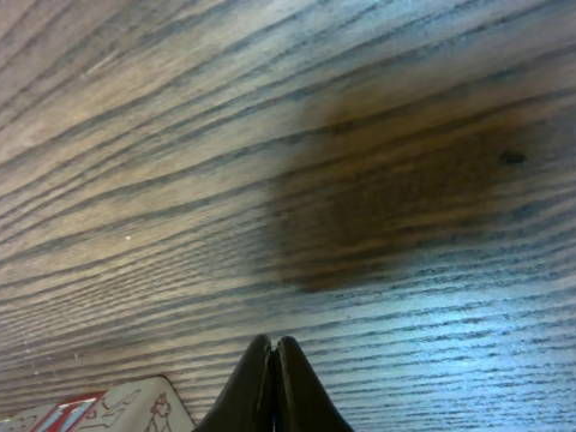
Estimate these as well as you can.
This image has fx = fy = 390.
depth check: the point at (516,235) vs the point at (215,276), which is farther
the point at (215,276)

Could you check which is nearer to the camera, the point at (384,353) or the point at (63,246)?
the point at (384,353)

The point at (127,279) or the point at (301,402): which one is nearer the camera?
the point at (301,402)

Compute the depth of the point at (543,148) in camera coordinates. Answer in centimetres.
8.5 cm

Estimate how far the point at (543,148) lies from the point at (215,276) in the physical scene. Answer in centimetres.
9.0 cm

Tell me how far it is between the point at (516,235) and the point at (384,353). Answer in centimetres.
4.7 cm

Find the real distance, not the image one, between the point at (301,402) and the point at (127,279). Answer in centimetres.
8.7 cm

